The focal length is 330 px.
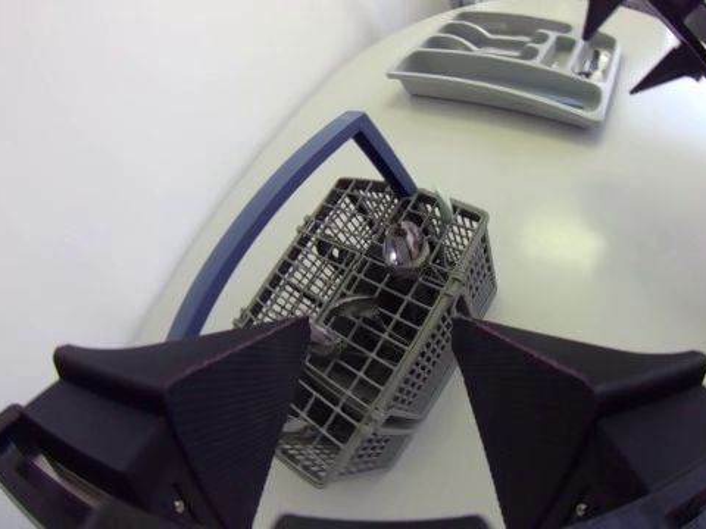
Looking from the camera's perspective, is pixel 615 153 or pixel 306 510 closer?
pixel 306 510

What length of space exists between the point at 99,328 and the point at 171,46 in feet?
1.778

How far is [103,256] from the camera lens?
0.483 metres

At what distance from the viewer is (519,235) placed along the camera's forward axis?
1.047 ft

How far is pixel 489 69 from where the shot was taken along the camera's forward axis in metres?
0.433

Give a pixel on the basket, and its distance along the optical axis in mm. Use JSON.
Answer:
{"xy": [394, 285], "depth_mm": 222}

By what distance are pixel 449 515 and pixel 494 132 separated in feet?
1.490

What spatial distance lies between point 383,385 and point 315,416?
50 millimetres

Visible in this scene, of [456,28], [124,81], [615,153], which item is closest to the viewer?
[615,153]

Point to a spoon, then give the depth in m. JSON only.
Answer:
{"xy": [403, 247], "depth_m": 0.203}

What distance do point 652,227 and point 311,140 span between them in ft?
1.132

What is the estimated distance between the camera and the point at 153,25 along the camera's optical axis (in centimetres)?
40.1

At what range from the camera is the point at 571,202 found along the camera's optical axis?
1.002 ft

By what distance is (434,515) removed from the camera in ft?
0.741

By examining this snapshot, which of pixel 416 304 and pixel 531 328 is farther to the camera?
pixel 531 328

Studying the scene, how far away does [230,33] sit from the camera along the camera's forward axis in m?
0.517

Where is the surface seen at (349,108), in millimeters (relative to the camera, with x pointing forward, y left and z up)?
(594, 11, 301)

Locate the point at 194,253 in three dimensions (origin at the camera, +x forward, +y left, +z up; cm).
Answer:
(58.2, 30.0, 1.6)

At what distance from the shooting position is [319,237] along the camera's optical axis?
0.891 ft
